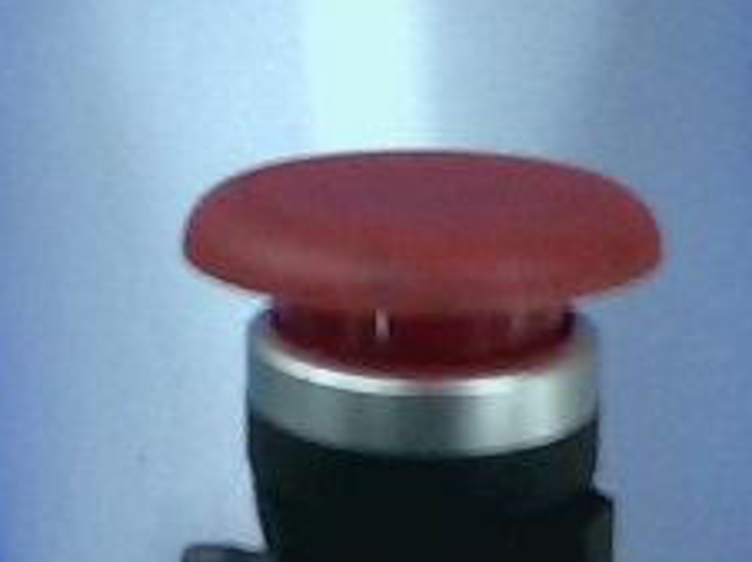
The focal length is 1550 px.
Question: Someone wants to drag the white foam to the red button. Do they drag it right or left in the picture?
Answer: right

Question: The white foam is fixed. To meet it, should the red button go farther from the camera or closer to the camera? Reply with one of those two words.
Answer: farther

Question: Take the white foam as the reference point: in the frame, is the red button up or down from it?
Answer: down

